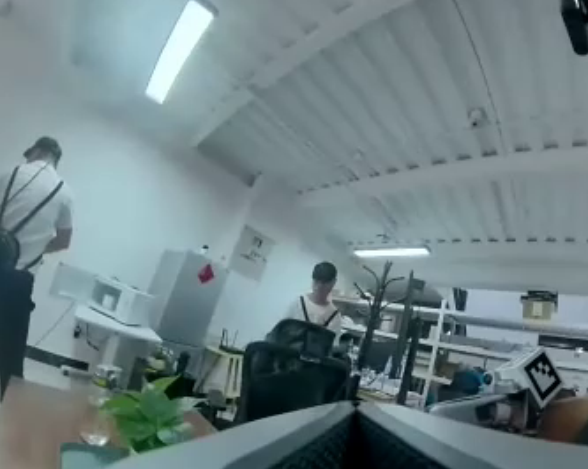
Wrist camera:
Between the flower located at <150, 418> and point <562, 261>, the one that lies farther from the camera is point <562, 261>.
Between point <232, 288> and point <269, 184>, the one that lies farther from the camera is point <269, 184>.
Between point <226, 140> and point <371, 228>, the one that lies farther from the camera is point <371, 228>.
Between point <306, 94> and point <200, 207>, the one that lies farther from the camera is point <200, 207>.
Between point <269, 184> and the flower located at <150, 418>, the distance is 11 feet.
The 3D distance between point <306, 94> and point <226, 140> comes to 4 feet.
